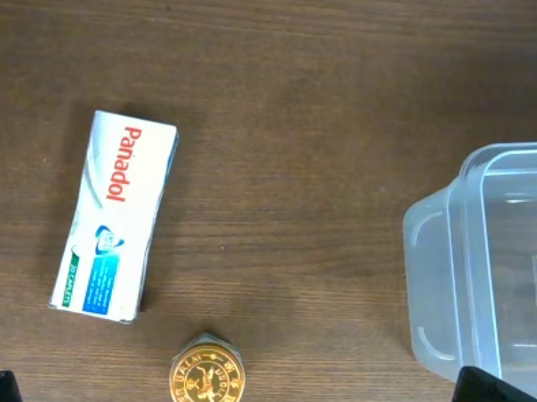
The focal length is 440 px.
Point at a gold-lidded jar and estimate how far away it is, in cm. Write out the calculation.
Location: (207, 380)
Endpoints: (169, 377), (244, 377)
Apparent size = 244 − 169 = 75 px
Physical size ≈ 3.9 cm
Depth = focal length × physical size / apparent size = 440 × 3.9 / 75 = 22.9 cm
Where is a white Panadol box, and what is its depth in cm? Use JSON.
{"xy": [117, 215], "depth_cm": 25.9}
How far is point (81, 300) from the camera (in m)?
0.252
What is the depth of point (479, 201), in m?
0.208
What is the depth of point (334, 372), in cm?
28.8
